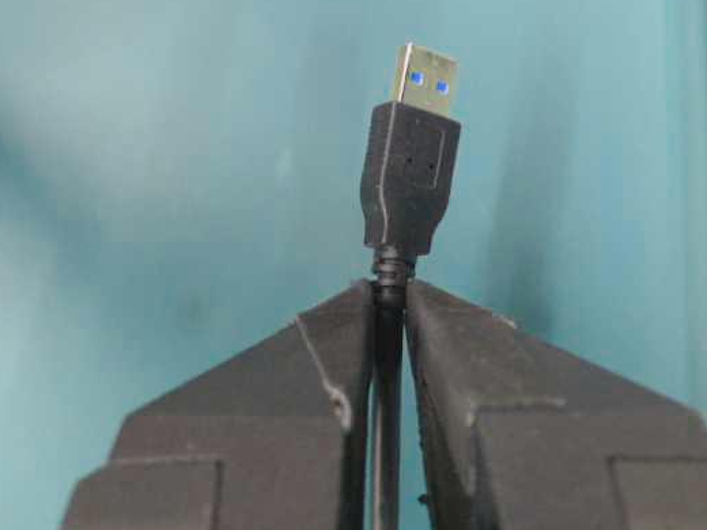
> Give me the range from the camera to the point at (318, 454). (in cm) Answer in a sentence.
The point at (318, 454) is at a depth of 7 cm.
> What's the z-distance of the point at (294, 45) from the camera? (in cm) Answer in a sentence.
The depth of the point at (294, 45) is 24 cm.
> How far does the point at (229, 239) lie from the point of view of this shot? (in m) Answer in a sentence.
The depth of the point at (229, 239) is 0.22 m.
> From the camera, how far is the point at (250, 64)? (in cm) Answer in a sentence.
The point at (250, 64) is at a depth of 23 cm.
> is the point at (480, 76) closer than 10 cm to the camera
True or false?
false
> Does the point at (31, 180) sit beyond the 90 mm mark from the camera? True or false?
true
